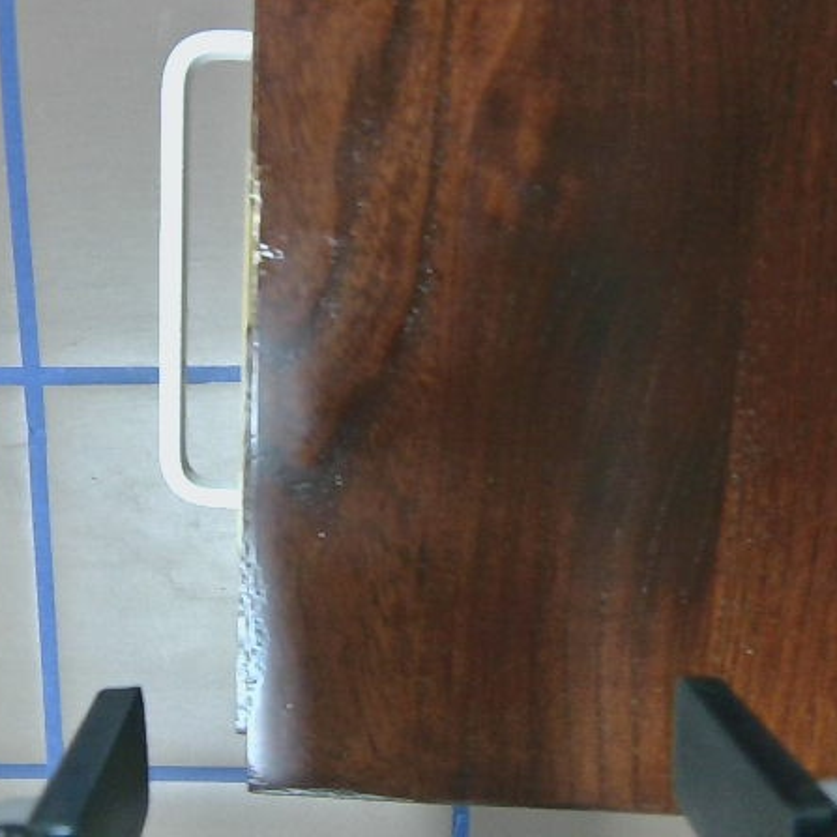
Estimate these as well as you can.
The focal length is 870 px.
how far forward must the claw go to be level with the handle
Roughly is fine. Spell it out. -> fifteen centimetres
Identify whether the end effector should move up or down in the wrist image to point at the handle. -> up
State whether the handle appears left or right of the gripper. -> left
